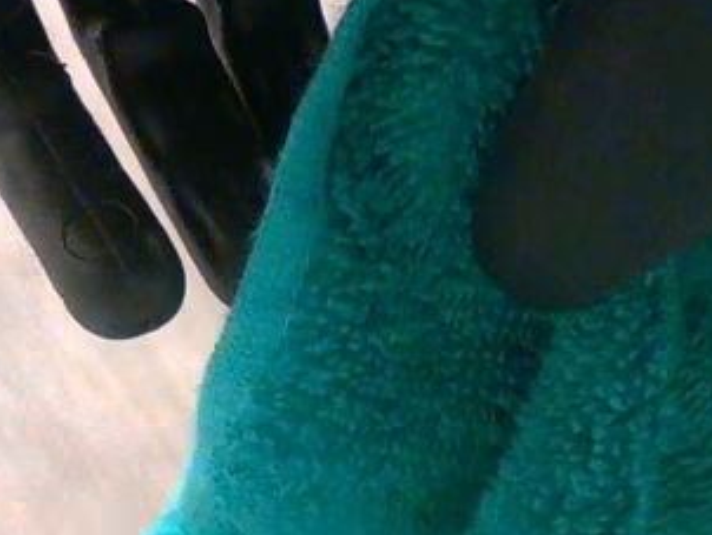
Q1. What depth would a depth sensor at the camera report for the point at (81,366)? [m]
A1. 0.624

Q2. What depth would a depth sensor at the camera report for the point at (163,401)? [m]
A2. 0.632

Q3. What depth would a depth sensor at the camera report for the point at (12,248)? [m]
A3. 0.630

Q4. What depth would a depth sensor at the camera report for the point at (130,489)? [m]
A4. 0.616

